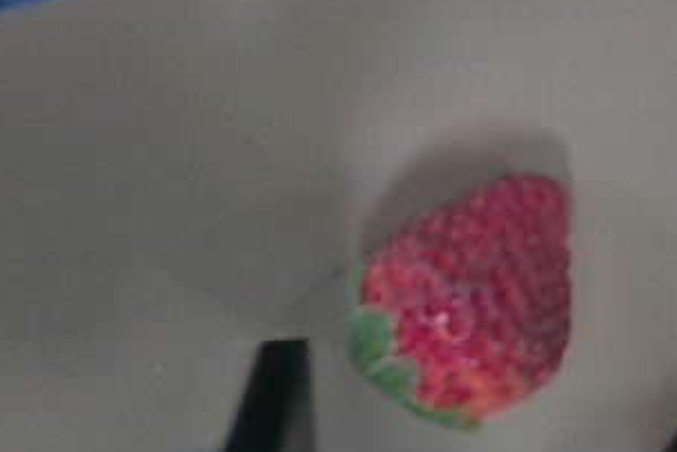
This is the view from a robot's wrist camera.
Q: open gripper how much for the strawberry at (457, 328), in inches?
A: The strawberry at (457, 328): about 1.4 inches.
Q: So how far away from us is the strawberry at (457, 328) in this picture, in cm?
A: Roughly 14.3 centimetres.
